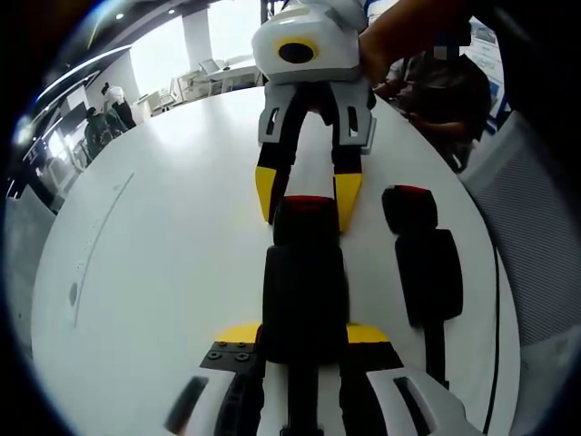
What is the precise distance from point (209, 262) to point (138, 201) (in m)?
0.179

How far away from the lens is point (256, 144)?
25.2cm

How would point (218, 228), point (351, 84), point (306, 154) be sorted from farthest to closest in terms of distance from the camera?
point (306, 154) > point (218, 228) > point (351, 84)

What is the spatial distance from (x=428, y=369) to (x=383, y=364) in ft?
0.279

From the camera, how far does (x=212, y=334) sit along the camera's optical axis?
4.65 inches

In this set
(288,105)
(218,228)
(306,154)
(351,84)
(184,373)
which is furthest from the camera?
(306,154)

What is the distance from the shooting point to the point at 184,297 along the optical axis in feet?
0.438

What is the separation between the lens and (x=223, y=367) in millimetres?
60

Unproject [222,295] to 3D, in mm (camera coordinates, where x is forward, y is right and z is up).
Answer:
(136, -61, -49)

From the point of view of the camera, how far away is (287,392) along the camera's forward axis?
9.6 centimetres

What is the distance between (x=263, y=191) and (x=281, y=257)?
65mm

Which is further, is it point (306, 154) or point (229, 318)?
point (306, 154)

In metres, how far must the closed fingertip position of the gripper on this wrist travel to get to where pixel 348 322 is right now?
0.031

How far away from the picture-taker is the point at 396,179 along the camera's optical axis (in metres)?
0.208

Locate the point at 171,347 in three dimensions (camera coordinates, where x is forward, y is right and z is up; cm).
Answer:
(10.8, -10.5, -9.2)

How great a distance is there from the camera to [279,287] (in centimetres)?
11.1

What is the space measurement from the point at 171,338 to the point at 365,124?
0.751ft

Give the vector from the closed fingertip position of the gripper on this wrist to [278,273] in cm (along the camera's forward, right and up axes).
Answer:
(0.0, -1.8, 3.4)

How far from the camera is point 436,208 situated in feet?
0.485

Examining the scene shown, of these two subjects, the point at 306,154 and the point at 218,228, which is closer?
the point at 218,228

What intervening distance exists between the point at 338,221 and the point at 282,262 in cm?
5.7

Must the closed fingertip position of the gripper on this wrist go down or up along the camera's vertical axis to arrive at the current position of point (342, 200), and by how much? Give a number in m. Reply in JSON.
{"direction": "up", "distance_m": 0.083}

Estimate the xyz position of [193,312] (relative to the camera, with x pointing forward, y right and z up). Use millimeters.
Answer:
(127, -86, -63)

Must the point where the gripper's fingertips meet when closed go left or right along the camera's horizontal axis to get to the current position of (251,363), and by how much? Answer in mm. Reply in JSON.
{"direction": "left", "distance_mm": 25}

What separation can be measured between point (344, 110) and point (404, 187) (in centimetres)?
8.9

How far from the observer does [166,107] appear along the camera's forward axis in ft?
7.800

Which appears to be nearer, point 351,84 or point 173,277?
point 351,84
